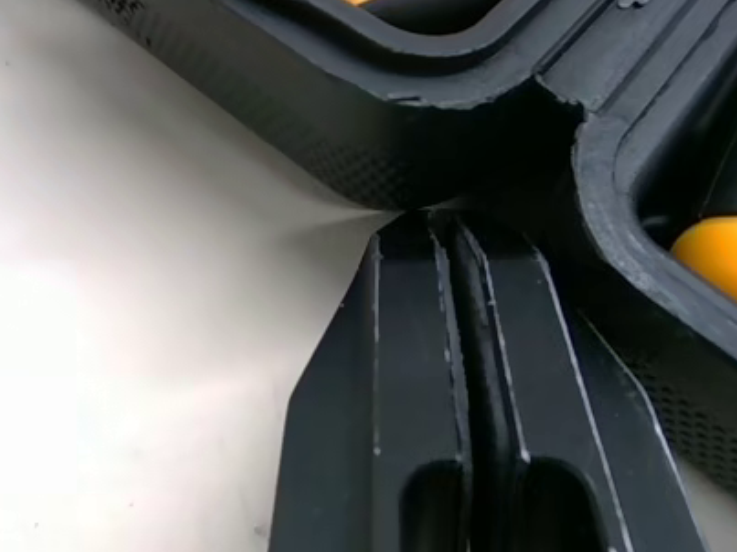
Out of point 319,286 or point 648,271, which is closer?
point 648,271

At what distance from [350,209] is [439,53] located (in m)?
0.033

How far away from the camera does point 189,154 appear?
0.105 m

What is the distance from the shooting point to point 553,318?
65mm

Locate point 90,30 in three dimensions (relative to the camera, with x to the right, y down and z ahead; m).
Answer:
(-0.043, -0.038, 0.112)

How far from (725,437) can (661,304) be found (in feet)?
0.063

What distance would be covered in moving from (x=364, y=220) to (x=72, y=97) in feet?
0.156

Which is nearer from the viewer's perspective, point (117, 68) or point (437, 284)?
point (437, 284)

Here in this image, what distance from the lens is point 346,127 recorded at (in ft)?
0.264

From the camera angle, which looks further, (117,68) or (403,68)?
(117,68)

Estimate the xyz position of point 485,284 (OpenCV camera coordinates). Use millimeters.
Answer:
(11, 1, 68)

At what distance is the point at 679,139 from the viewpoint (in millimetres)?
78

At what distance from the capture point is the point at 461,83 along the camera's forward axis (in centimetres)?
7.3

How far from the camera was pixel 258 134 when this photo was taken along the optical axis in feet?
0.340

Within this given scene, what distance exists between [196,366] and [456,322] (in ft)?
0.128

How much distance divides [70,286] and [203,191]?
0.021 meters

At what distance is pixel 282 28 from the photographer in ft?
0.247

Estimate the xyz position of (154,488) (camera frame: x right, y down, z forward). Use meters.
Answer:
(-0.024, 0.024, 0.084)

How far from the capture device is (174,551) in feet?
0.267

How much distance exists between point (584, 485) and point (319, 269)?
5.2 centimetres

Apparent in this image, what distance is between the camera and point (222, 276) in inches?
3.81
